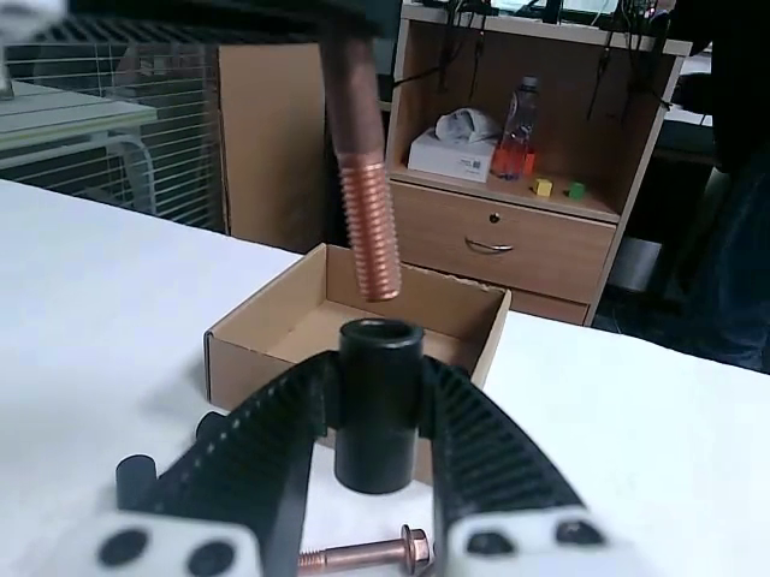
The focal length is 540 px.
Next: overall length of the black sleeve @ <379, 409>. Use cm. No need to be exact. Leave out the unit.
4
Would the black sleeve @ <379, 409> go between two walls 5 cm apart? (Y/N)
Y
Not the pixel distance, the real one: how far is the copper bolt @ <365, 180> from the black sleeve @ <379, 409> in cm? No need to be exact. Leave out the unit.
5
